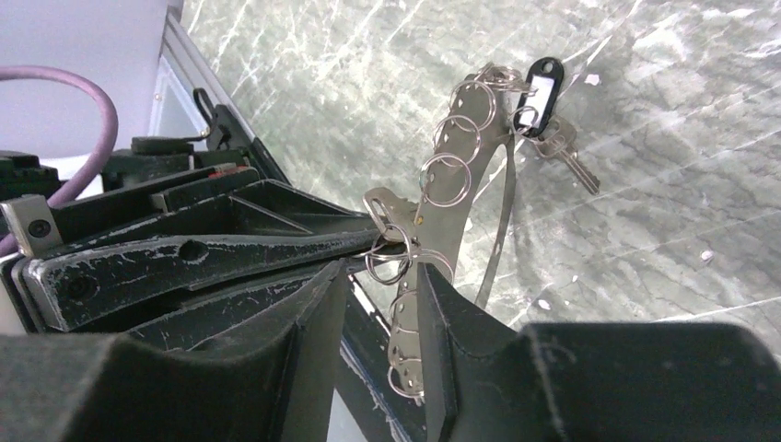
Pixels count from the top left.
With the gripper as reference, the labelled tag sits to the right.
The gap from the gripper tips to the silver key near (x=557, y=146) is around 154 millimeters.
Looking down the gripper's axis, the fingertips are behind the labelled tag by 143 millimeters.
